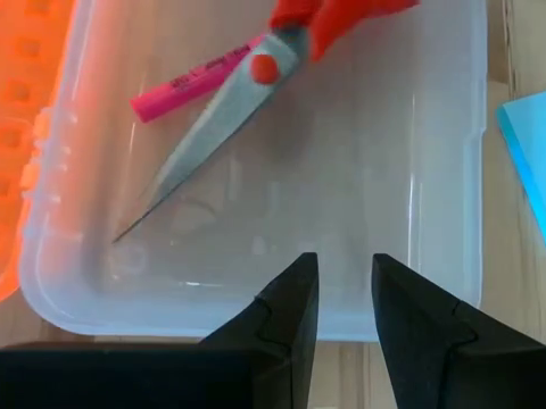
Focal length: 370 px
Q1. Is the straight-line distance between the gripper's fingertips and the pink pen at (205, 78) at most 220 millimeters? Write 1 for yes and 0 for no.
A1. 1

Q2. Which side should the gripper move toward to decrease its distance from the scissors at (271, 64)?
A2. left

